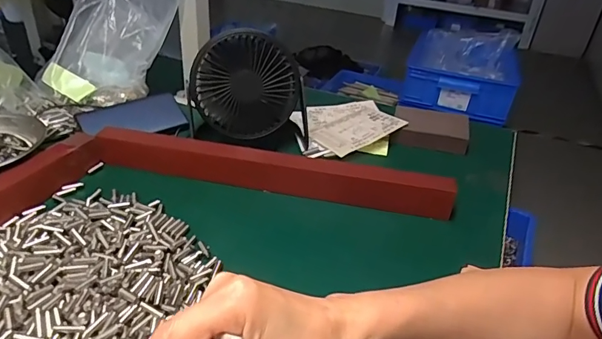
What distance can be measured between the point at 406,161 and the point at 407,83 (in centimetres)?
77.4

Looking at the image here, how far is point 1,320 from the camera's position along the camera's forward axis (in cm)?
31.4

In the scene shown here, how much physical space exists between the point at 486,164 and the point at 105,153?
448mm

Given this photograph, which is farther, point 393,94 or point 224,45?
point 393,94

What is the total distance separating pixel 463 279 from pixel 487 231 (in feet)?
0.531

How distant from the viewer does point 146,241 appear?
407 millimetres

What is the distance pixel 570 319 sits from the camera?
0.300m

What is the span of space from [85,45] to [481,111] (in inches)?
38.92

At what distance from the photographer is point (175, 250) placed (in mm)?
406

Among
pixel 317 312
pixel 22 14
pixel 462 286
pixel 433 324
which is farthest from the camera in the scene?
pixel 22 14

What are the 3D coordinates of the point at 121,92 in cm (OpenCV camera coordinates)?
(-25.3, -10.9, 62.9)

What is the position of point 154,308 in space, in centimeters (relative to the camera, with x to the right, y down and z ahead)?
(-10.9, 10.4, 33.3)

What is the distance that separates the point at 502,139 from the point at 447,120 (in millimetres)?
72

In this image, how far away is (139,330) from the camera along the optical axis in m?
0.318

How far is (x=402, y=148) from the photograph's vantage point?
570 mm

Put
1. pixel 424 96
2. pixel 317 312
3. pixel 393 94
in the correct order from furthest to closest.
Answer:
pixel 393 94 > pixel 424 96 > pixel 317 312

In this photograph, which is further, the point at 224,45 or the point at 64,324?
the point at 224,45

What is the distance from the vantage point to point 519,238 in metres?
1.179

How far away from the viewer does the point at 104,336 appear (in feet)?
1.024

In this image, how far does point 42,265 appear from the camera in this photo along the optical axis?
0.366 m

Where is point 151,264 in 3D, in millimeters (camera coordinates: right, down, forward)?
(-129, 82, 385)

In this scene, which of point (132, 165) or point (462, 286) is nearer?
point (462, 286)

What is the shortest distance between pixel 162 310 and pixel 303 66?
2252mm
